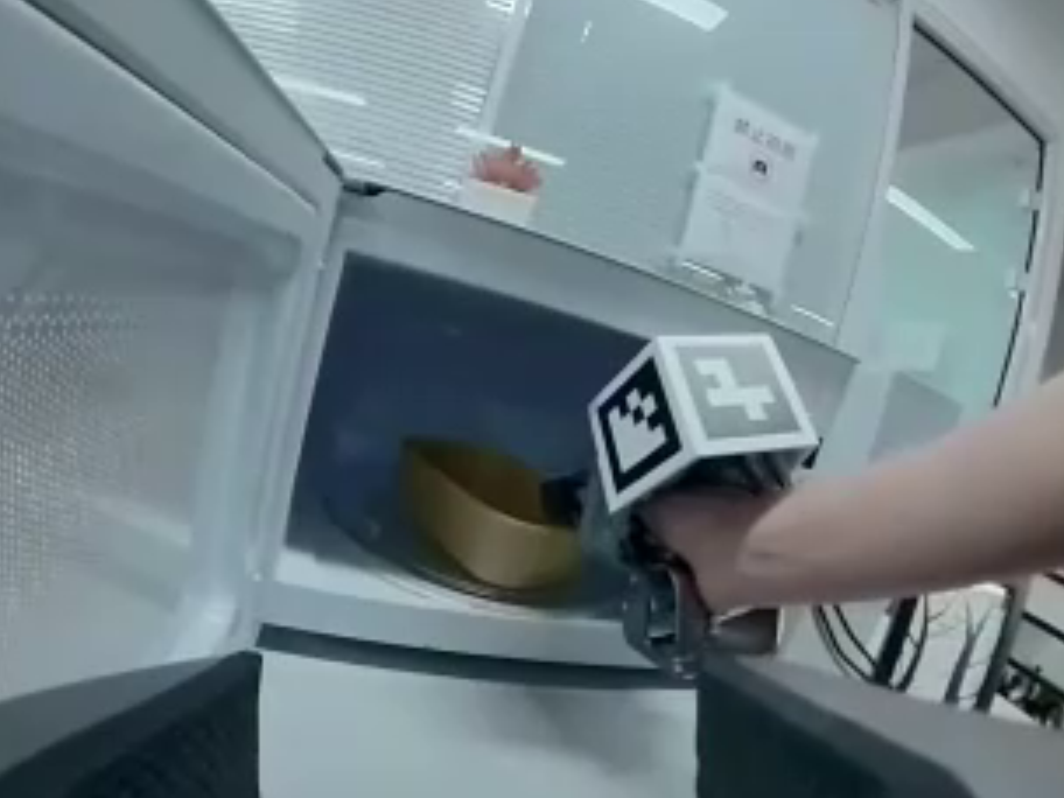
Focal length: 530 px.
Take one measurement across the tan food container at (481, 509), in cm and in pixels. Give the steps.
Actual size ≈ 15.6 cm
Edge pixels: (405, 441), (567, 579)
Size in pixels = sqrt((567 - 405)^2 + (579 - 441)^2) = 213 px
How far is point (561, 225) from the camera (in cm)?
116.7
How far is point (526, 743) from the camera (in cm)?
25.8
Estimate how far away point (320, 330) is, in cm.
24.7
